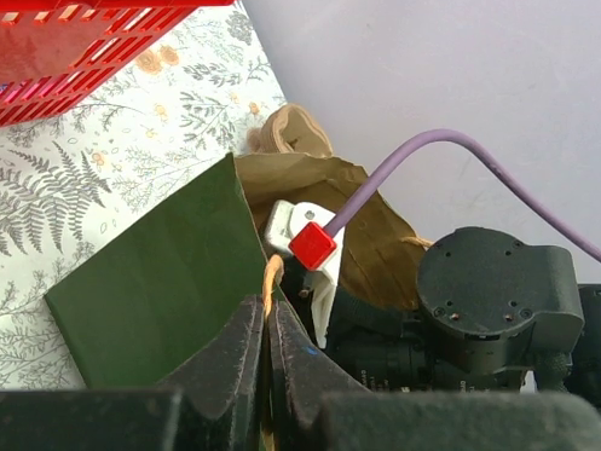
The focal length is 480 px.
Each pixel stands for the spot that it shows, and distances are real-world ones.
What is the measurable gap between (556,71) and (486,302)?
0.502m

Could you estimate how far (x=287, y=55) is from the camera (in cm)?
79.1

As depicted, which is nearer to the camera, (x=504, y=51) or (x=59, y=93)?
(x=59, y=93)

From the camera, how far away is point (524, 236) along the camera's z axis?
67.0 centimetres

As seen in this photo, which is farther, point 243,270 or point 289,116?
point 289,116

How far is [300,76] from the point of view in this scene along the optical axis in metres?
0.789

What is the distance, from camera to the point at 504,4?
616mm

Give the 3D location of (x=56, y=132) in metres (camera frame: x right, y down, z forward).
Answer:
(-0.236, -0.090, 0.448)

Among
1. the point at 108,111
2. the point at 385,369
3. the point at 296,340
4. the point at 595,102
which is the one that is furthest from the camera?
the point at 595,102

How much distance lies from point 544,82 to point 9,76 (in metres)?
0.588

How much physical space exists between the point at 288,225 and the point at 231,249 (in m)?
0.047

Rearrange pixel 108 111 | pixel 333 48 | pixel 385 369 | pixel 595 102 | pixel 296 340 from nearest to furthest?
pixel 296 340 < pixel 385 369 < pixel 108 111 < pixel 595 102 < pixel 333 48

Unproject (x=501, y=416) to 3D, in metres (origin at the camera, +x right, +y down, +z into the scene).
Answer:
(0.014, 0.013, 0.033)

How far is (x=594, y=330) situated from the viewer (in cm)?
25.9

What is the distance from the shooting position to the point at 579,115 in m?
0.603

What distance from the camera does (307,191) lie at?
308 millimetres

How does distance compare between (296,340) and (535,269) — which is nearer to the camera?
(296,340)

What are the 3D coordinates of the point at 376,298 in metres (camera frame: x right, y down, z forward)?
(0.051, 0.049, 0.321)

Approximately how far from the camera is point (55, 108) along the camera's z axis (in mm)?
415

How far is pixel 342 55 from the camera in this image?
742mm

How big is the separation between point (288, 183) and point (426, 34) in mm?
475

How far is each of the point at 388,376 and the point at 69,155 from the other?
0.360 meters

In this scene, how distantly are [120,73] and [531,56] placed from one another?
498mm
